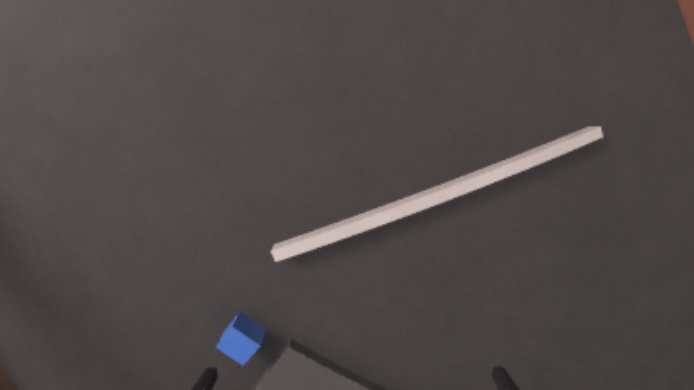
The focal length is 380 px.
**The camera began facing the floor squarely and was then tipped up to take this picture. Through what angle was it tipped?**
11°

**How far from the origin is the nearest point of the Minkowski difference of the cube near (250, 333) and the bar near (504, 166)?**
6 centimeters

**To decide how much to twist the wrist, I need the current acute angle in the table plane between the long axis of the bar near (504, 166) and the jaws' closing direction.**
19°

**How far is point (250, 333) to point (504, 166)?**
21 centimeters

